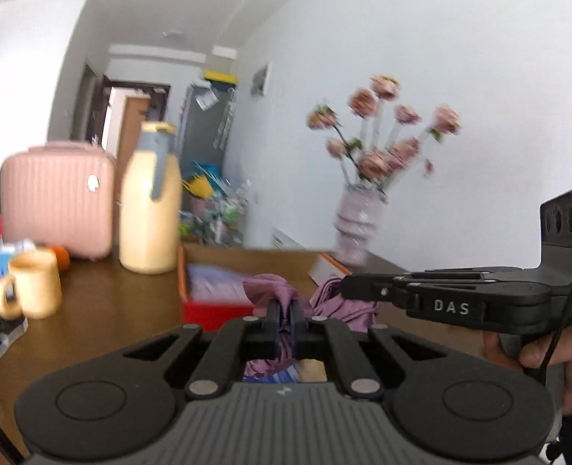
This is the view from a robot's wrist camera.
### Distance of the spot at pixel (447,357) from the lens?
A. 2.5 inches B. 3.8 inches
A

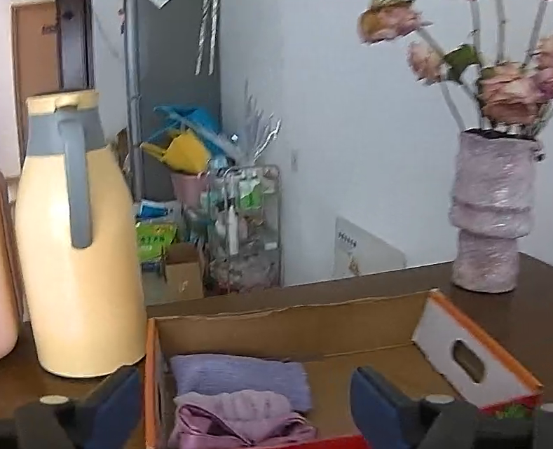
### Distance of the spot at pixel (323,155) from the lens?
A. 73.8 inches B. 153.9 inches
A

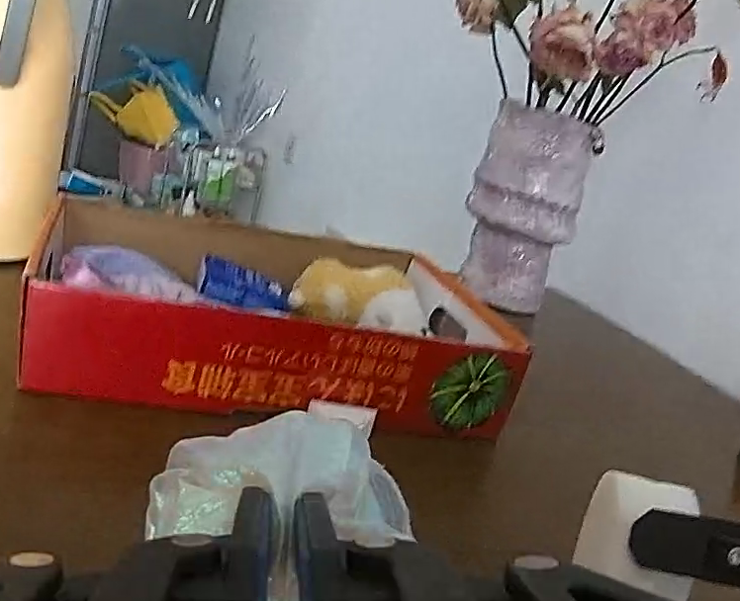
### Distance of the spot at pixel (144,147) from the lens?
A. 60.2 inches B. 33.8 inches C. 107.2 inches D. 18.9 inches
C

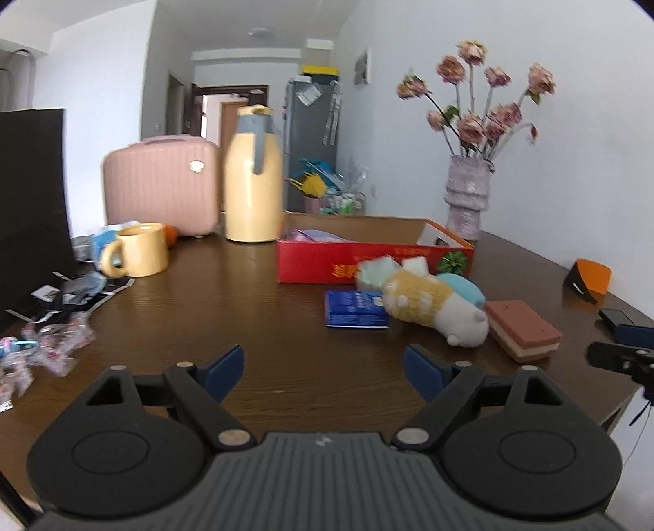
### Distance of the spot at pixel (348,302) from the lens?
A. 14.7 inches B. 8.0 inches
A

